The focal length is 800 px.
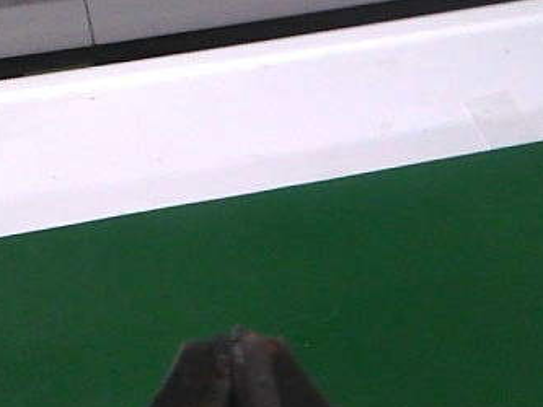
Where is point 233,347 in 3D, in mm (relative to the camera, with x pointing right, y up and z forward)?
(-5, -20, 109)

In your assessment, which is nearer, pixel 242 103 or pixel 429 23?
pixel 242 103

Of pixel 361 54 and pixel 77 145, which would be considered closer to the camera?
pixel 77 145

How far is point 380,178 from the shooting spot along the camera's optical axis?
1.210ft

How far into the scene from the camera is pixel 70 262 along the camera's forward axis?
33.6 cm

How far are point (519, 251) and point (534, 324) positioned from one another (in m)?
0.035

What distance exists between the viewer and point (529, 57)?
51.7cm

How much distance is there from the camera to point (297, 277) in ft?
1.104

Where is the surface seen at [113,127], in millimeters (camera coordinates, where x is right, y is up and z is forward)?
(-94, 45, 471)

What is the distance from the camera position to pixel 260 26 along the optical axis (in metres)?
0.524

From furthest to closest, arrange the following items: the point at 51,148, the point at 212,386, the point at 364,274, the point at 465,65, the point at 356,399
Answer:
the point at 465,65 > the point at 51,148 > the point at 364,274 > the point at 356,399 > the point at 212,386

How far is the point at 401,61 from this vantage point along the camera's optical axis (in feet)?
1.683

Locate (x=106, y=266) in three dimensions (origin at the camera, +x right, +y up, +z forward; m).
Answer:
(-0.070, -0.027, 0.337)

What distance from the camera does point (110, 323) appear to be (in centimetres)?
32.1

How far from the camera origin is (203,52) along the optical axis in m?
0.512

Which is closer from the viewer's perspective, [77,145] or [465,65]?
[77,145]

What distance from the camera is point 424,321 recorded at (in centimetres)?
32.6

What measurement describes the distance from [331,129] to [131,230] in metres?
0.171

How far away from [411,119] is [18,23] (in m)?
0.239

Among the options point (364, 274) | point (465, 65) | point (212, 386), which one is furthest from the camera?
point (465, 65)

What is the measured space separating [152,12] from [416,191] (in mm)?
215

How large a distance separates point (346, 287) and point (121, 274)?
94 mm

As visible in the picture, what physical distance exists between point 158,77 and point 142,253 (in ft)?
0.608
